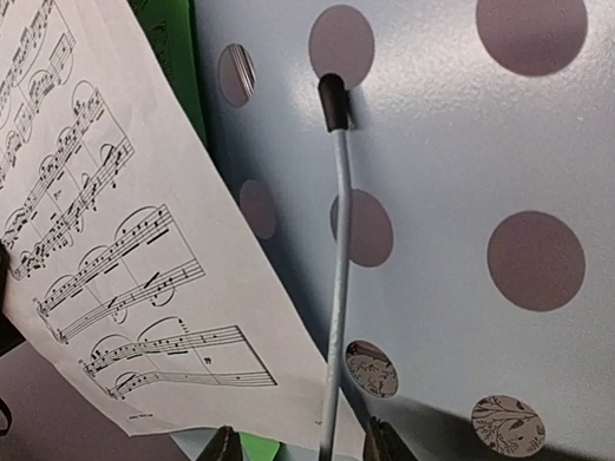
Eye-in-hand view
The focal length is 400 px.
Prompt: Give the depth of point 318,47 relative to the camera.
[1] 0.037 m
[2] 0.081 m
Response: 2

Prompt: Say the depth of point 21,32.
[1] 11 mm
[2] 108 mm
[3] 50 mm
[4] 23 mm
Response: 2

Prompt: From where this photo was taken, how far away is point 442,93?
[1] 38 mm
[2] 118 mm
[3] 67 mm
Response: 3

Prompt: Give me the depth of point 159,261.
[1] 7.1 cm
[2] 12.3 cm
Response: 2

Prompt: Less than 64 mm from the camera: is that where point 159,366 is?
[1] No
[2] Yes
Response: 1

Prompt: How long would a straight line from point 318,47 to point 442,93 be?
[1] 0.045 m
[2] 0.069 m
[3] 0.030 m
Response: 3

